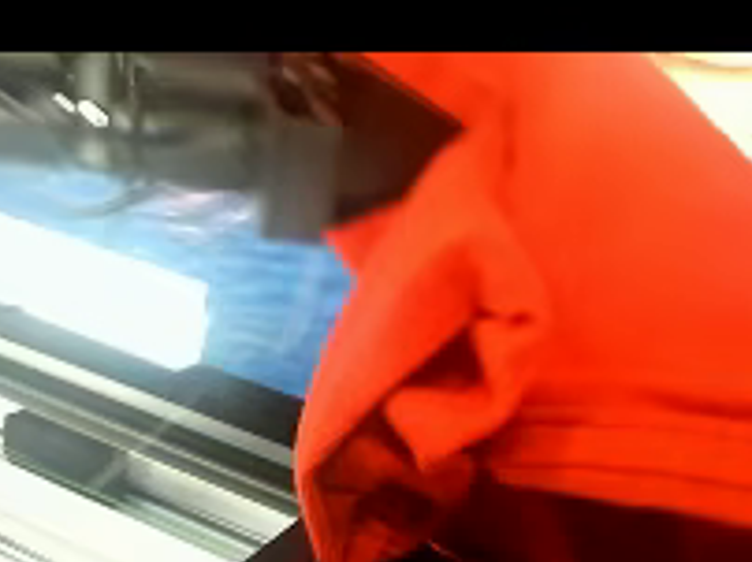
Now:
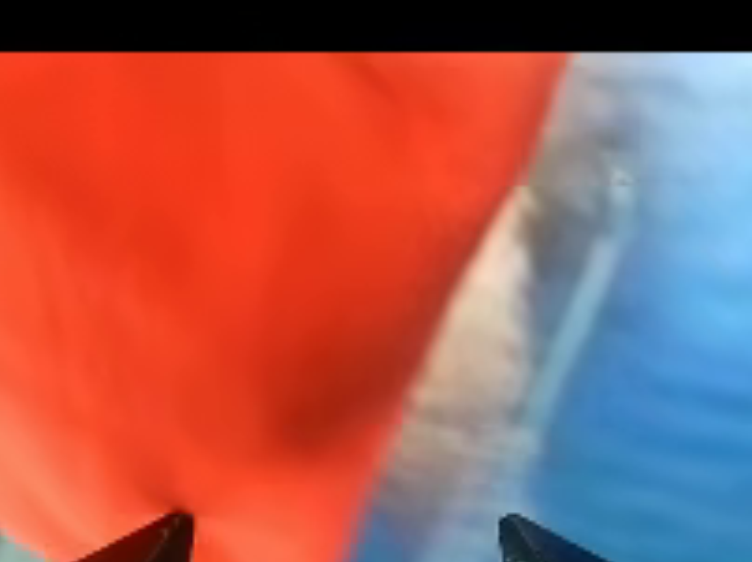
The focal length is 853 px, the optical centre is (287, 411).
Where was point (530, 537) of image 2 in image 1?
on the gripper
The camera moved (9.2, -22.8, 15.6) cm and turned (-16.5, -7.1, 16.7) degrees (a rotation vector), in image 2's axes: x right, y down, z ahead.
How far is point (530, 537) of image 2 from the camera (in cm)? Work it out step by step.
Match in image 1: it moves with the camera, so can't triangulate
Depth ≈ 15.2 cm
